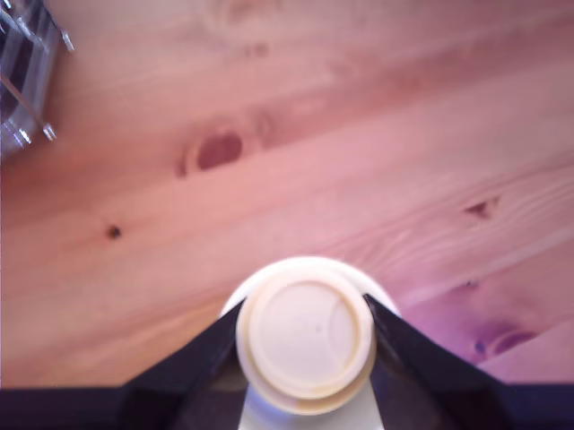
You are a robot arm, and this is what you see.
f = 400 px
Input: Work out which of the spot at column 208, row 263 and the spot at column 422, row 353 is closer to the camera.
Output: the spot at column 422, row 353
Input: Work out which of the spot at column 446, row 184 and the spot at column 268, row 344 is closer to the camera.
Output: the spot at column 268, row 344
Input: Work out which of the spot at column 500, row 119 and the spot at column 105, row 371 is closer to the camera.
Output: the spot at column 105, row 371
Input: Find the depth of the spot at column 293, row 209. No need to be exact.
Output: 281 mm
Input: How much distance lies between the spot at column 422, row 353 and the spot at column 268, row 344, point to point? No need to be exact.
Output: 36 mm
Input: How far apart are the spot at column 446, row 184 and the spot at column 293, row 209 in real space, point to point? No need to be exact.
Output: 113 mm
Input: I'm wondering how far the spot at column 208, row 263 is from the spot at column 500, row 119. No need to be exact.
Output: 251 mm
